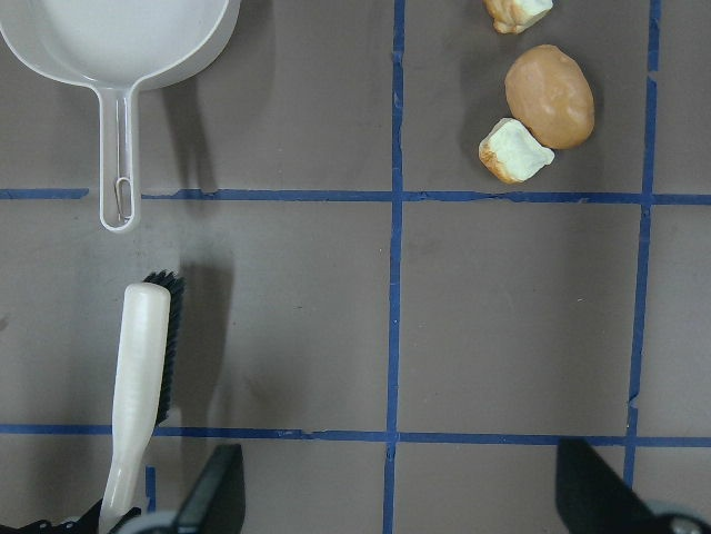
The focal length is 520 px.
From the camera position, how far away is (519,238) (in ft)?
1.628

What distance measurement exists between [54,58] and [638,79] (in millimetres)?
545

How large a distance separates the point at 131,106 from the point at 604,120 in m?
0.426

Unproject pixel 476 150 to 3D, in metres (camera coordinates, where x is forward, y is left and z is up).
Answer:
(0.491, -0.112, 0.110)

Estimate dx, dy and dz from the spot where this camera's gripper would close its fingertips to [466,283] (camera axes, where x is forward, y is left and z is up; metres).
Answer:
(0.341, -0.093, 0.042)

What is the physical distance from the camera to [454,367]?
1.667 ft

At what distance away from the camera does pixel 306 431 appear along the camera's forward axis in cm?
51.8

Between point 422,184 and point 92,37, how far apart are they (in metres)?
0.344

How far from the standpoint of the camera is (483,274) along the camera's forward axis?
500mm

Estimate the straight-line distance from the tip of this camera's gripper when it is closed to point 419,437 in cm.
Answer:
37.5

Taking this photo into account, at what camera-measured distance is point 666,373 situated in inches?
19.76

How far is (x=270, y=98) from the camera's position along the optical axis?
0.493m

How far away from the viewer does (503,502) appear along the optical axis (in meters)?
0.517

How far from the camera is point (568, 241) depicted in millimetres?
495

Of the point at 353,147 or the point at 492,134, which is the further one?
the point at 353,147

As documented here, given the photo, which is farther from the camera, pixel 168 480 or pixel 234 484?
pixel 168 480

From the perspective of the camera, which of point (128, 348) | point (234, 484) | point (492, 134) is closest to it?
point (234, 484)

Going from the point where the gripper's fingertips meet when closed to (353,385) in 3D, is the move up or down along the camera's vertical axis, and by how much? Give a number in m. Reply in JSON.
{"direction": "down", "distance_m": 0.060}

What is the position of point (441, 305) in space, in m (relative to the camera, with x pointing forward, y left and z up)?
(0.504, -0.082, -0.037)

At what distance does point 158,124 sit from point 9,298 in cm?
23.2

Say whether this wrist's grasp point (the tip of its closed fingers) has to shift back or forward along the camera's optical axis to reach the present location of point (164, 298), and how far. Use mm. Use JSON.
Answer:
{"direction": "forward", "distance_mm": 272}

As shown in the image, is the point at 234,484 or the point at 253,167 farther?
the point at 253,167

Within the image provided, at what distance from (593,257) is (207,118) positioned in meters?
0.394

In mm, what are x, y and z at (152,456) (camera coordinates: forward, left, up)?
(525, 209, -193)

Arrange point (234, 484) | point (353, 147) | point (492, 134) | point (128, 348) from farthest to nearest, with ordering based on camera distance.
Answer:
1. point (353, 147)
2. point (492, 134)
3. point (128, 348)
4. point (234, 484)

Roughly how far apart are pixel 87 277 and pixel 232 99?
0.745 ft

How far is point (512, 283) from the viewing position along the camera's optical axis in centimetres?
50.0
